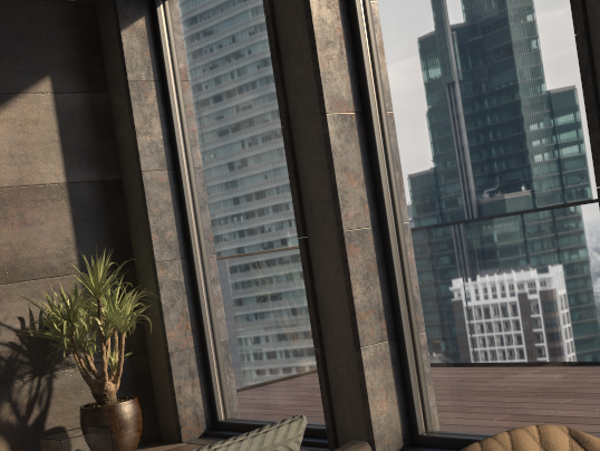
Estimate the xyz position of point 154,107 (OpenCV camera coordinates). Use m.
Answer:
(-0.97, -0.78, 6.64)

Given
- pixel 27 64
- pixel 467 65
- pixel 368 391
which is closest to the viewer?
pixel 467 65

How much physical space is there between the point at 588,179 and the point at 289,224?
2.11 metres

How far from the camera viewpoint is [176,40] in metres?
6.59

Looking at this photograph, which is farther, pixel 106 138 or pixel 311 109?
pixel 106 138

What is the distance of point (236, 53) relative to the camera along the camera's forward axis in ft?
20.0

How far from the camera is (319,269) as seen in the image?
5240 mm

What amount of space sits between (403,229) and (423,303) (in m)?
0.40

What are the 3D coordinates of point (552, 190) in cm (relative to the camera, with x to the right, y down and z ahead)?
(112, -16, 434)

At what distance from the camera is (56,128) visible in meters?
6.56

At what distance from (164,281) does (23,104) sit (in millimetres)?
1446

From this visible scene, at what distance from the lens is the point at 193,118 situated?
6528mm

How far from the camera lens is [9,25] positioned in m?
6.45

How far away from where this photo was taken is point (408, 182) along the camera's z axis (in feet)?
16.5

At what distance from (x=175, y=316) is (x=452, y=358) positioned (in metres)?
2.29

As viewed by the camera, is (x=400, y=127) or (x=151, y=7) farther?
(x=151, y=7)

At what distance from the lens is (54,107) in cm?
656

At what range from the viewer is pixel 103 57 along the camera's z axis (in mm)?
6828

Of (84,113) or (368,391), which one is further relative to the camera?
(84,113)

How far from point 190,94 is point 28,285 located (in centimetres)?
161

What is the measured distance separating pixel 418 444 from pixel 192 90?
2.80 m

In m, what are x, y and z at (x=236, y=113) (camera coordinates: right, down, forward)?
(-0.39, -0.69, 6.14)

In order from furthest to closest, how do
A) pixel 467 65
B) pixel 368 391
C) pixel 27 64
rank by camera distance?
pixel 27 64 > pixel 368 391 > pixel 467 65
